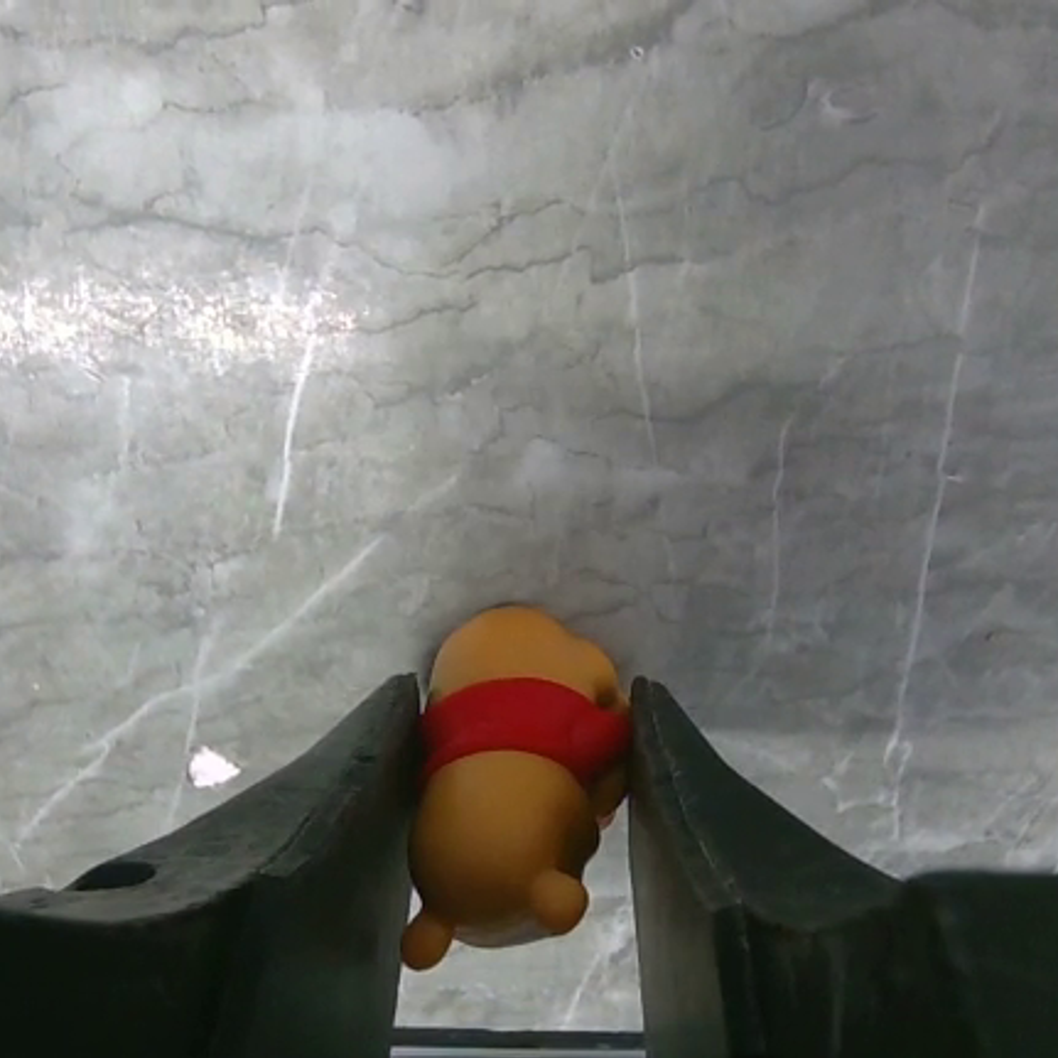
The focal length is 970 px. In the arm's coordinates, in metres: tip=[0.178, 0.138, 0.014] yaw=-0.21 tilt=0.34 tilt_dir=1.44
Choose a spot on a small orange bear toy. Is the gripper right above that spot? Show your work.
Small orange bear toy: pixel (526, 725)
Spot straight below the gripper: (523, 703)
Error right in the image: about 0.003 m
Error up in the image: about 0.012 m, after correcting for the viewing angle (in raw pixels, the point is below the landing spot)
Image right, in the arm's axes = (cos(yaw), sin(yaw)) = (cos(-0.21), sin(-0.21)) = (0.978, -0.208)
Image up, in the arm's axes = (-sin(yaw), cos(yaw)) = (0.208, 0.978)
Move = error right * image right + error up * image up = 0.003 * (0.978, -0.208) + 0.012 * (0.208, 0.978) = (0.005, 0.011) m
Goal = tip + move = (0.178, 0.138) + (0.005, 0.011) = (0.183, 0.149) m
Distance to move = sqrt(0.005^2 + 0.011^2) = 0.012 m
Lined up (within 0.02 m)? 0.012 < 0.02, so yes
